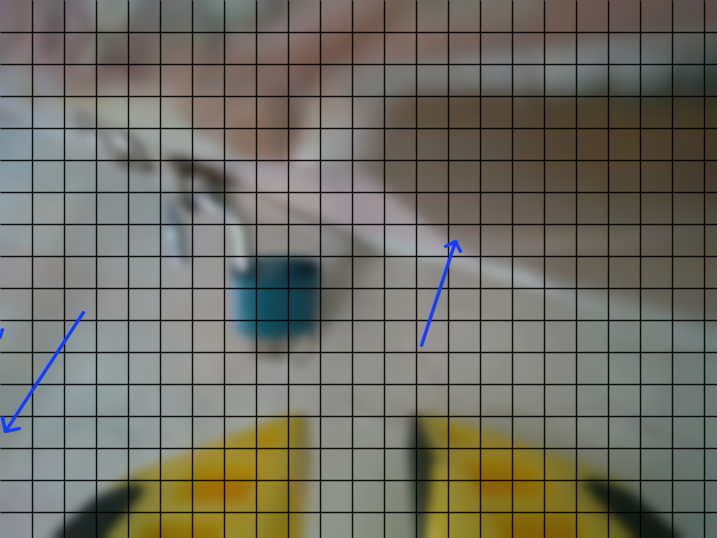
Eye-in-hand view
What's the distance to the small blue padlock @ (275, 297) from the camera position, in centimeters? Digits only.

12.2

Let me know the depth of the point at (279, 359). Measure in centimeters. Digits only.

15.0

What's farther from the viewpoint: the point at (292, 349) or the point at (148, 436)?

point at (148, 436)

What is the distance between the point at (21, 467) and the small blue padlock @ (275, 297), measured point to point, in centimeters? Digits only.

22.9

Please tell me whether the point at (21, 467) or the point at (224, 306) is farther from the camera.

point at (21, 467)

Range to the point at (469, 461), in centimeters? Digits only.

7.1

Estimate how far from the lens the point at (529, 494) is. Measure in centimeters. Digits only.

6.8

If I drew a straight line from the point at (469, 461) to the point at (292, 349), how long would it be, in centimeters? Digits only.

8.6

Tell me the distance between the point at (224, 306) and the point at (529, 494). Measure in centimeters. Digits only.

13.5

